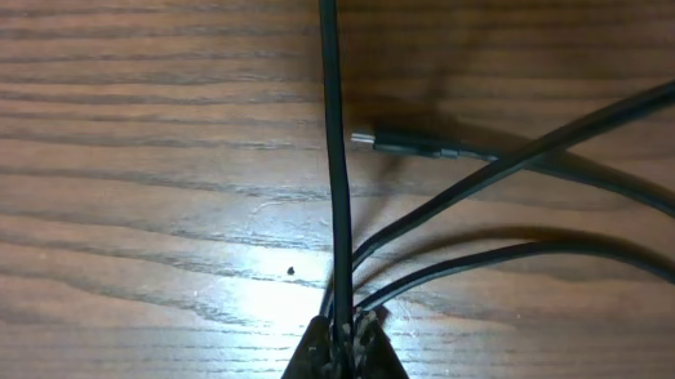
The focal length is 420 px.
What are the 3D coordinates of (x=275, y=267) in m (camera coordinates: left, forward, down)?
(0.023, 0.153, 0.029)

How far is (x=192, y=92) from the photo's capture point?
0.139 m

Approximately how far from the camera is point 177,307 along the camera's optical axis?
0.524 feet

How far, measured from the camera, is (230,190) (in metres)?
0.147

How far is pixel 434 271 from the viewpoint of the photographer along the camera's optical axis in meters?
0.147

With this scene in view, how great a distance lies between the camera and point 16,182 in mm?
150

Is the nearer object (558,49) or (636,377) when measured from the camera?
(558,49)

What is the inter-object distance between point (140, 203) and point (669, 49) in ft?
0.588

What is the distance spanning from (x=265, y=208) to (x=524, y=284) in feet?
0.319

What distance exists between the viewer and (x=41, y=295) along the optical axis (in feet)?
0.529

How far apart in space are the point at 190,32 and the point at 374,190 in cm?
7.8

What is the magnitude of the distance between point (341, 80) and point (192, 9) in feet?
0.168

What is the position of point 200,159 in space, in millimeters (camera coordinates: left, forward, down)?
(47, 144, -10)

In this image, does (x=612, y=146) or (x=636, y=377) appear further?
(x=636, y=377)

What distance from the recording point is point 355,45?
0.434 ft

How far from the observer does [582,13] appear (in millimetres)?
127

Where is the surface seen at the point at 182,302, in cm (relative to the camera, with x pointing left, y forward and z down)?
(6.0, 15.9, 4.4)

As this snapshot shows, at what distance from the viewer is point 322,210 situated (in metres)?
0.147

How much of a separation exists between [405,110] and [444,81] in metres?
0.015

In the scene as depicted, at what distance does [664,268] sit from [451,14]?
0.113 meters
